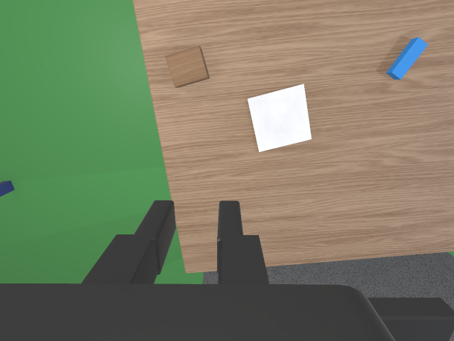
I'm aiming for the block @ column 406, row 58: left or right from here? right
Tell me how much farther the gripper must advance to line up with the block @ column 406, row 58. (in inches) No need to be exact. 11 in
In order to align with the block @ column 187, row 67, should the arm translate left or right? left
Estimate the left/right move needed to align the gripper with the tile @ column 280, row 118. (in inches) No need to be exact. 4 in right
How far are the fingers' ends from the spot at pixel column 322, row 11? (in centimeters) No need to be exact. 38 cm
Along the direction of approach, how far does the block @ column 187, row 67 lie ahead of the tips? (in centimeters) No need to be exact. 27 cm
